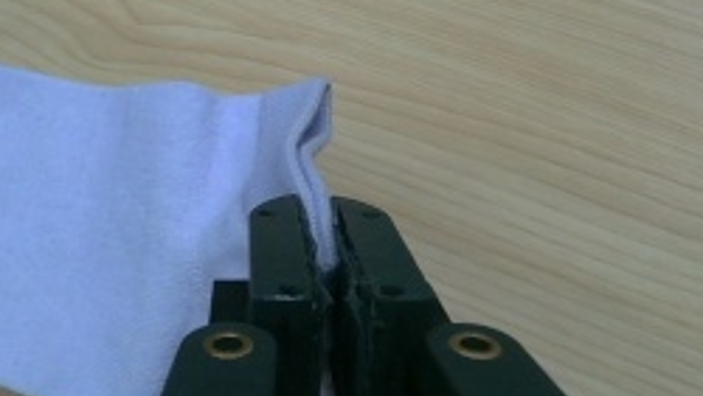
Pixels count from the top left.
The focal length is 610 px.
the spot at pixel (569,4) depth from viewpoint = 25 cm
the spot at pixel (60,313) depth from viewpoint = 14 cm
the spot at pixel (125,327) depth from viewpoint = 13 cm
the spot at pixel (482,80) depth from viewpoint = 23 cm
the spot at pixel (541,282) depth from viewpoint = 18 cm
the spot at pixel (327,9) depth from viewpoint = 25 cm
